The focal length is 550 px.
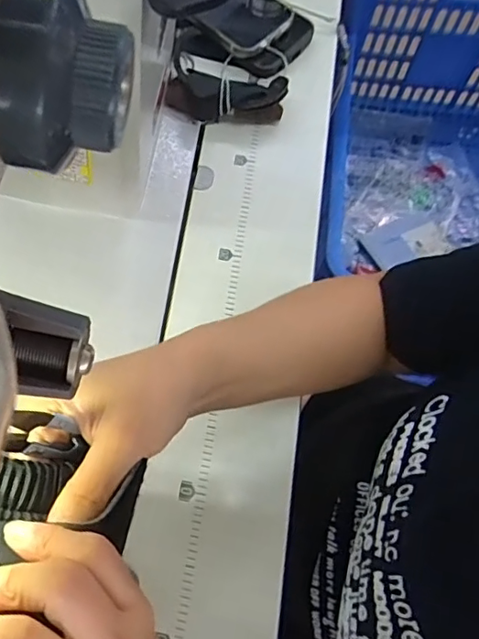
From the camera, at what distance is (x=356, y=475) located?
485mm

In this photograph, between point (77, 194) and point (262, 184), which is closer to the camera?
point (77, 194)

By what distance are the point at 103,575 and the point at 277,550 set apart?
223 mm

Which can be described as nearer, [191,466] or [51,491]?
[51,491]

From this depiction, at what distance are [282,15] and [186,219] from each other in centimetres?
22.4

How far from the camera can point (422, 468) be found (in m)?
0.296

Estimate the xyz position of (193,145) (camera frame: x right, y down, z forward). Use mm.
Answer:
(-46, -159, 508)

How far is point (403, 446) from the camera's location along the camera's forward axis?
32.2cm

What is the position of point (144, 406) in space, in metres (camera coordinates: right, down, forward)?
(-0.044, 0.040, 0.238)

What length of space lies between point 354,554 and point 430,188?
847 mm

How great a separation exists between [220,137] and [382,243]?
564 mm

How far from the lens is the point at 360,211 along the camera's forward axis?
1.025 meters

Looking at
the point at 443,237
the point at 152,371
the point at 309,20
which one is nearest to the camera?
the point at 152,371

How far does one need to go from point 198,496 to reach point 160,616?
0.273ft

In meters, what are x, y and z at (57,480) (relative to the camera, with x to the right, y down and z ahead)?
(-0.080, 0.070, 0.226)

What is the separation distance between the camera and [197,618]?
0.367 metres

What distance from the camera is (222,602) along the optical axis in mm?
374

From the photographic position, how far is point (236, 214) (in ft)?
1.621

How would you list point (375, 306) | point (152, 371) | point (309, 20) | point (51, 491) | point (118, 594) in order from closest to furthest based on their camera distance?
point (118, 594), point (51, 491), point (152, 371), point (375, 306), point (309, 20)

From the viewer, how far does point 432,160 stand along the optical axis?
3.567 feet

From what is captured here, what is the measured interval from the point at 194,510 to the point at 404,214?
786 millimetres

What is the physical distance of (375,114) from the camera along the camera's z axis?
1121mm

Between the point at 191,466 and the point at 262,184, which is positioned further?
the point at 262,184
